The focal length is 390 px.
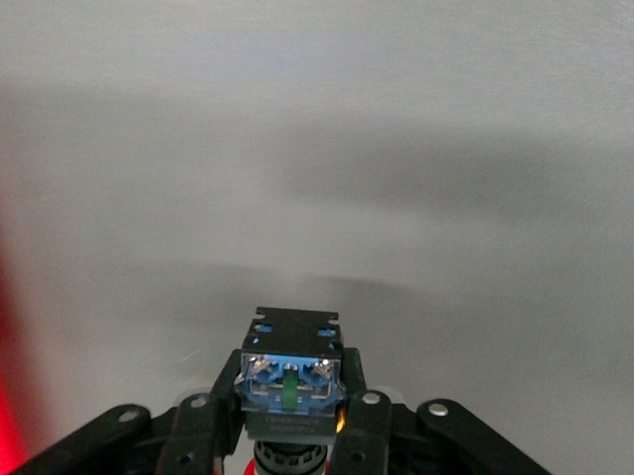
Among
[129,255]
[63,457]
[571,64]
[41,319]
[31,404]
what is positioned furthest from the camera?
[31,404]

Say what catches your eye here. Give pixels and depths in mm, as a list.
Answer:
- button (289,380): 125 mm

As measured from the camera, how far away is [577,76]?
0.159 m

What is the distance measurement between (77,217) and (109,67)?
80 mm

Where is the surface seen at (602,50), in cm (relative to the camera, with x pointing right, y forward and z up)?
(11.5, 15.4, 7.7)

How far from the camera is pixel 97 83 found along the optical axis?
173 millimetres

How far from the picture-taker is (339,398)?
4.93 inches

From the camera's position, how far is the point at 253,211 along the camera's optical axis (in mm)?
194

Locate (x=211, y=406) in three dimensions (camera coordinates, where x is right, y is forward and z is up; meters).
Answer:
(-0.033, 0.115, -0.050)

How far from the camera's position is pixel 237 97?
0.172m

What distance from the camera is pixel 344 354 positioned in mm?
148

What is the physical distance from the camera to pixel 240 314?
0.722 feet

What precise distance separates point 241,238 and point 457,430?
137 millimetres

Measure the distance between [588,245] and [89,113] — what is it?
25.0 cm

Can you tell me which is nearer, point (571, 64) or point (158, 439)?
point (158, 439)

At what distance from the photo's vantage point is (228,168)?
7.31 inches

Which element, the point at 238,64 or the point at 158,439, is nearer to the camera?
the point at 158,439

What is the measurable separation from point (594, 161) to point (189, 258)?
203 millimetres
